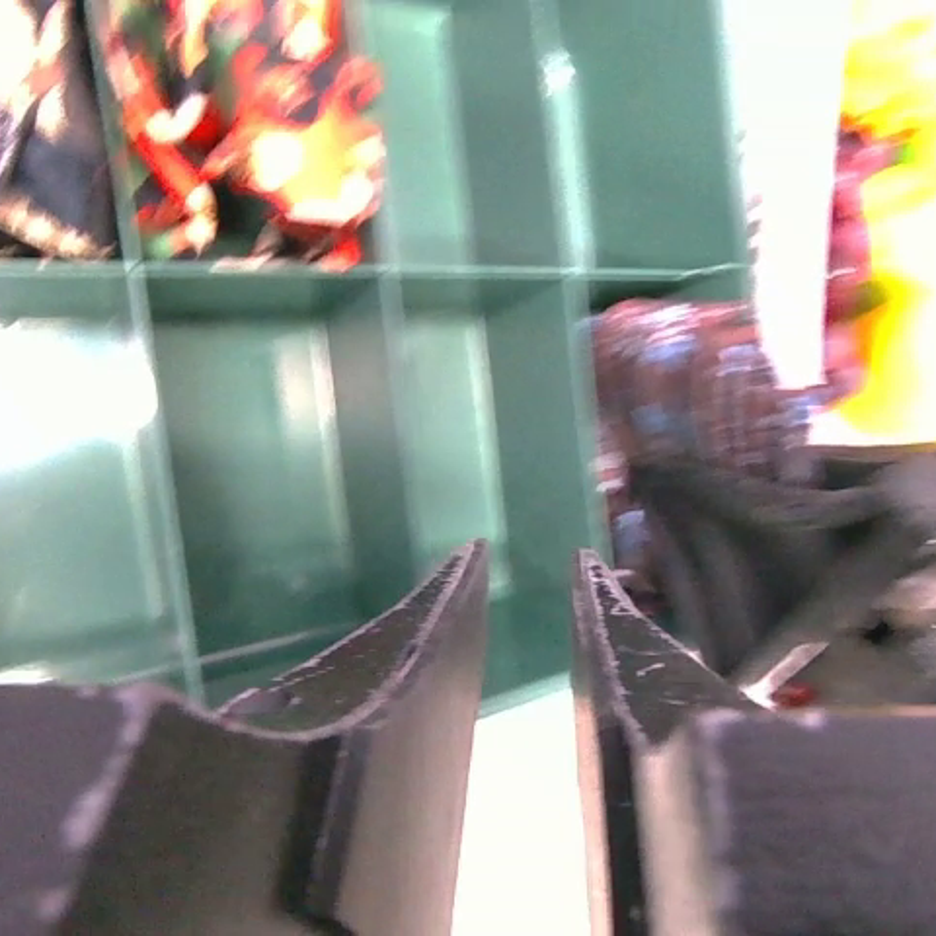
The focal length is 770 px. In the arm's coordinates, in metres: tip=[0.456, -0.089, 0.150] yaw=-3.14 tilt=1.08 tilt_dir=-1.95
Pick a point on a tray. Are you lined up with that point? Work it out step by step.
Tray: at (268, 488)
Going straight down, the gripper lands at: (322, 547)
Offset right in the image ≈ -0.018 m
Offset up in the image ≈ 0.019 m
Image right, in the arm's axes = (cos(yaw), sin(yaw)) = (cos(-3.14), sin(-3.14)) = (-1.000, -0.002)
Image up, in the arm's axes = (-sin(yaw), cos(yaw)) = (0.002, -1.000)
Move = offset right × image right + offset up × image up = -0.018 × (-1.000, -0.002) + 0.019 × (0.002, -1.000) = (0.018, -0.019) m
New position = tip + move = (0.456, -0.089) + (0.018, -0.019) = (0.474, -0.108) m
Length of the move = √(0.018² + (-0.019)²) = 0.026 m
Lined up (within 0.02 m)? 0.026 ≥ 0.02, so no
